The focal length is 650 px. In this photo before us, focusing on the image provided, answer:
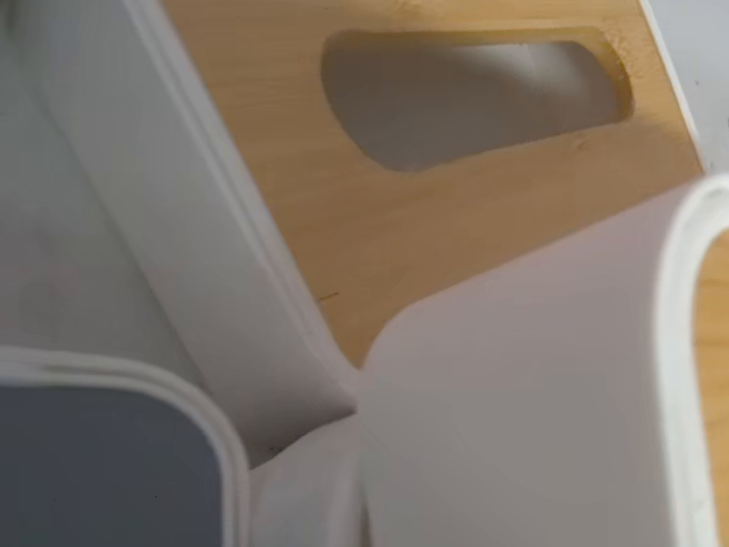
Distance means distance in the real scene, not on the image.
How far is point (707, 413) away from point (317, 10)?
5.07 inches

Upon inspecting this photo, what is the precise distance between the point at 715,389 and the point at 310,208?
0.100 m

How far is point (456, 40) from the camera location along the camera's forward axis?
0.609 ft

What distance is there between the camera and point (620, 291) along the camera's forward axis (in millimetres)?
59

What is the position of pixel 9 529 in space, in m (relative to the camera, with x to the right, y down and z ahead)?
(-0.048, 0.035, 0.109)

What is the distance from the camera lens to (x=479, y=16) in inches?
7.42

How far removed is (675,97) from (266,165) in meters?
0.170

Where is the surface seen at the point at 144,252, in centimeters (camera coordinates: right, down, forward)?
(-4.9, -0.3, 18.4)

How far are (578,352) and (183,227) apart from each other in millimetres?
114

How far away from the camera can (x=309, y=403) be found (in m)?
0.147

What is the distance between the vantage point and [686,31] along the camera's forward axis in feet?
1.319

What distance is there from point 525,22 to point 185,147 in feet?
0.349

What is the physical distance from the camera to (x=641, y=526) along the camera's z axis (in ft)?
0.177

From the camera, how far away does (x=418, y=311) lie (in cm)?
8.8

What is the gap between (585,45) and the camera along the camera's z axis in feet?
0.724

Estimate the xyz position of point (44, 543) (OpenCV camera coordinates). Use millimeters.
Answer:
(-44, 38, 110)

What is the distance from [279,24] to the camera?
0.509 ft

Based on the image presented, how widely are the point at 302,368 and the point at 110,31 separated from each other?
2.69 inches
